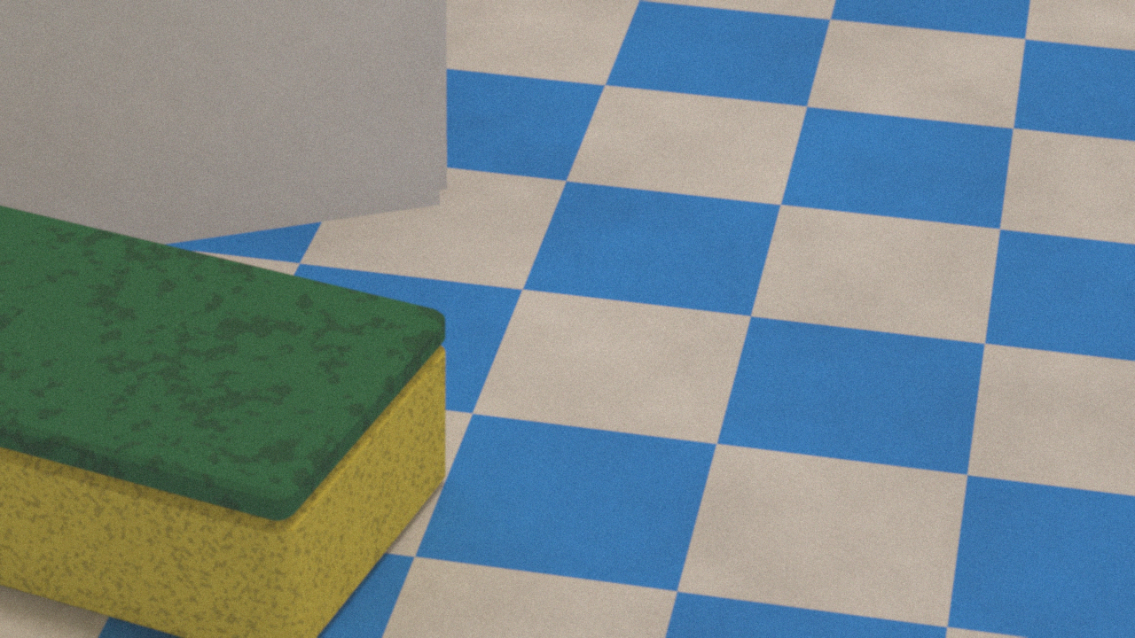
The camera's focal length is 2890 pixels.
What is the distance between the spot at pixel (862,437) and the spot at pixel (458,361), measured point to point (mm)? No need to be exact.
83
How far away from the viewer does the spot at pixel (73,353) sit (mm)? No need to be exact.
510
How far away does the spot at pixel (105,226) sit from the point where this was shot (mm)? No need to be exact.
610
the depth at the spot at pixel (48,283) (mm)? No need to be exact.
530
